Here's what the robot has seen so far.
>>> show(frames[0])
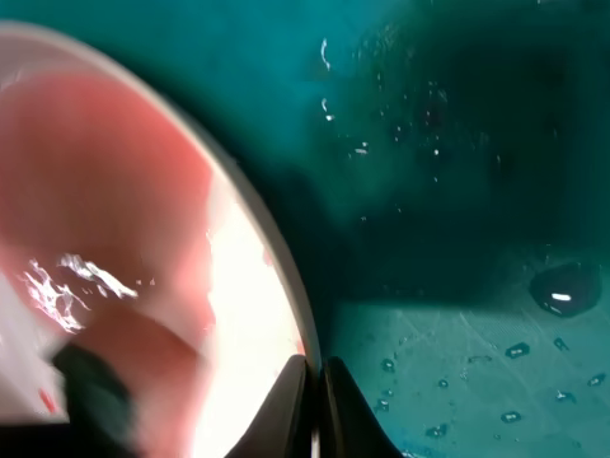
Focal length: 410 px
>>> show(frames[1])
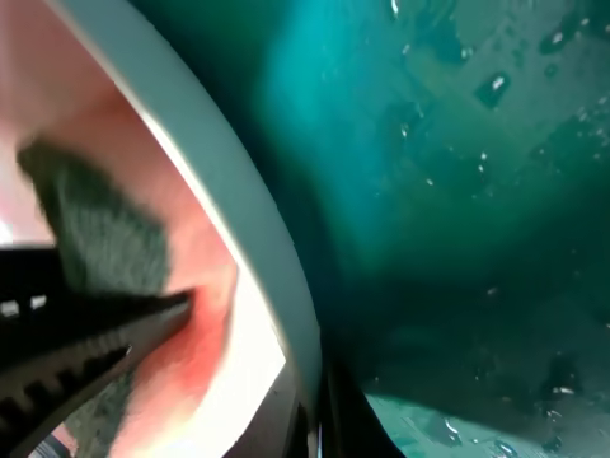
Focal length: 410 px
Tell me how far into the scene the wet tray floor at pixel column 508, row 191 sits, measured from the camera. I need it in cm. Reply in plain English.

It's 5.5 cm away.

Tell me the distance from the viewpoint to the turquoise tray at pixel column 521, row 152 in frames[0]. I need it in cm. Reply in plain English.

Estimated at 8.2 cm.

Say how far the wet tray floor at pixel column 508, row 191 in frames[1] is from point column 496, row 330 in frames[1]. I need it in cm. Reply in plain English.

About 2.4 cm.

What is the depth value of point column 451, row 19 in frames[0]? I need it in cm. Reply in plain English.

About 7.8 cm from the camera.

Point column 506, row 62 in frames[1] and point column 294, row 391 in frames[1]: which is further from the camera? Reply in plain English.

Farther: point column 294, row 391 in frames[1]

